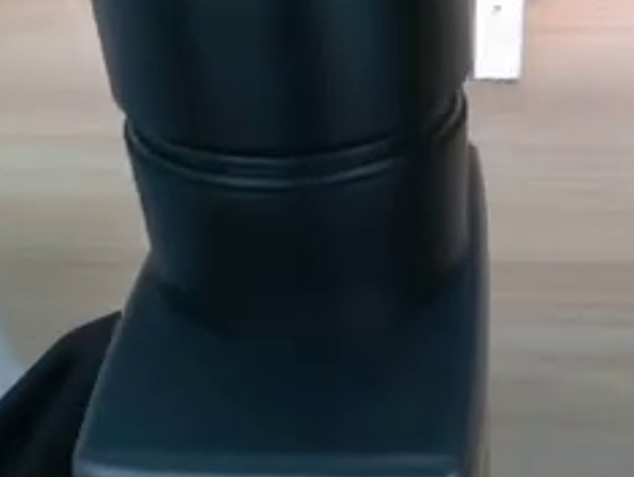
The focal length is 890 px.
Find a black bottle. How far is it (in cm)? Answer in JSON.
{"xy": [283, 429], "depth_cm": 7.0}
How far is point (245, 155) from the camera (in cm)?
6.3
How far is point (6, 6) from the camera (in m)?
0.40
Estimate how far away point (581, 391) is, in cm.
21.1
